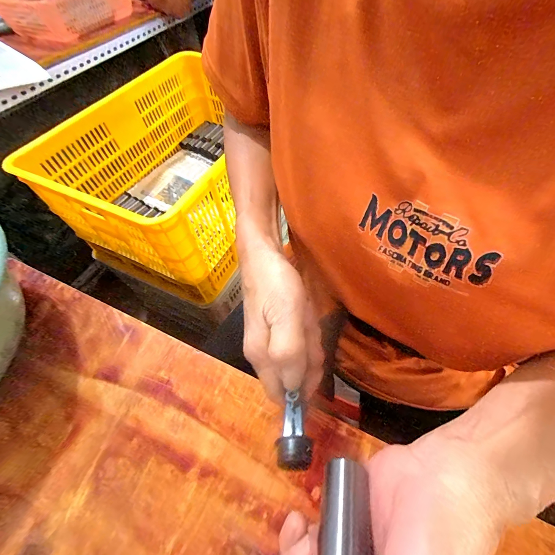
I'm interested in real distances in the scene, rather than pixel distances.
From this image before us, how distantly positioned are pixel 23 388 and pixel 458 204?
0.40 meters

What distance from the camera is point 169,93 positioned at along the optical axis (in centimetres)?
84.9

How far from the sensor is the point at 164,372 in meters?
0.30

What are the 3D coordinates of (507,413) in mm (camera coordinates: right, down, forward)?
(136, 80, 165)

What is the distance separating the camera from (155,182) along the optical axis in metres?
0.89

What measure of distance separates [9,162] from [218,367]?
2.114ft

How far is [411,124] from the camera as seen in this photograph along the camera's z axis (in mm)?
161

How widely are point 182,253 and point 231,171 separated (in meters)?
0.30

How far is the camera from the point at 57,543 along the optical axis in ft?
0.78

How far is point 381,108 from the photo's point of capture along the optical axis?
0.547ft

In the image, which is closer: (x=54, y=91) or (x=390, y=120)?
(x=390, y=120)

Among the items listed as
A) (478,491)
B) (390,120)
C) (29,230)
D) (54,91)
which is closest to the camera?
(478,491)

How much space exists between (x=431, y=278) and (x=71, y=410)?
333mm

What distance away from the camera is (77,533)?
0.24 m

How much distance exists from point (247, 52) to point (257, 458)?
0.35m

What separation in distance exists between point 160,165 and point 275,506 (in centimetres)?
93.3

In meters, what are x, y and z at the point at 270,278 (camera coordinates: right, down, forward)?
(-0.005, 0.000, 0.221)

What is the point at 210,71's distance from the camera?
29.0 cm

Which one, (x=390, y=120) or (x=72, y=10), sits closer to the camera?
(x=390, y=120)

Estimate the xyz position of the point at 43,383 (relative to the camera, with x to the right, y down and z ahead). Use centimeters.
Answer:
(-22.5, 10.2, 30.1)

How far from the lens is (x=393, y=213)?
0.19 m

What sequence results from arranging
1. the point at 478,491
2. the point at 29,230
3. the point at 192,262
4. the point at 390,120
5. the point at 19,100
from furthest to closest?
the point at 29,230 → the point at 19,100 → the point at 192,262 → the point at 390,120 → the point at 478,491

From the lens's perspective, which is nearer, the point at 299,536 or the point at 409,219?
the point at 299,536
